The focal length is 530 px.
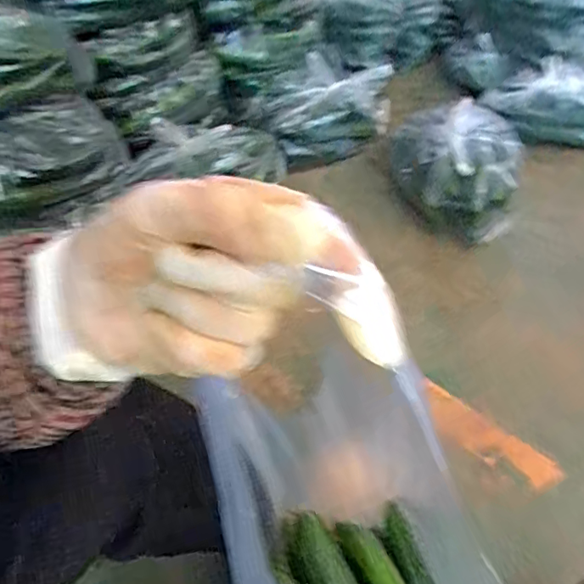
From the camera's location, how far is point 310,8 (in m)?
1.577

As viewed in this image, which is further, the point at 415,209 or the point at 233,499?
the point at 415,209

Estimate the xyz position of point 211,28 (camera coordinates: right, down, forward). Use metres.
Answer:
(-0.288, -0.945, 1.893)

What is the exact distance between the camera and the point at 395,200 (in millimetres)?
1170

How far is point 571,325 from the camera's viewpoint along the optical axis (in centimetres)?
97.3

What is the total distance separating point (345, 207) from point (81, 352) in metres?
1.059

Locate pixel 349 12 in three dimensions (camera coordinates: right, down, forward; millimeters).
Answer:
(181, -885, 1670)

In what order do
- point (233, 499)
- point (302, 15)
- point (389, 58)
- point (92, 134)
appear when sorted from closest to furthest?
point (233, 499) < point (92, 134) < point (302, 15) < point (389, 58)

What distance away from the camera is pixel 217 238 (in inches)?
6.76

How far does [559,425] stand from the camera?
870 millimetres

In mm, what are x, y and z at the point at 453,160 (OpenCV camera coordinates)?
(323, -262, 1054)

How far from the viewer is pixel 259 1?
4.824ft

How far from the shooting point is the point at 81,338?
0.197 m

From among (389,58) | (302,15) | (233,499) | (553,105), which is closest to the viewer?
(233,499)

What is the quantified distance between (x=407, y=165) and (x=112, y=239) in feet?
3.514

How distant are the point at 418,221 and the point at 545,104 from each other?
1.820ft

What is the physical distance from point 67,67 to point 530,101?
1095 mm

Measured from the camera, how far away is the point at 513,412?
0.886 meters

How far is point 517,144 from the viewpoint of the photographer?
3.497 feet

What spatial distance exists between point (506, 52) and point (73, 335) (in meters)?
1.721

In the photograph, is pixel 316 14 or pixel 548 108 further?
pixel 316 14

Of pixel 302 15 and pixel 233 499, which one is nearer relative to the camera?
pixel 233 499

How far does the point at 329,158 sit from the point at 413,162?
374mm
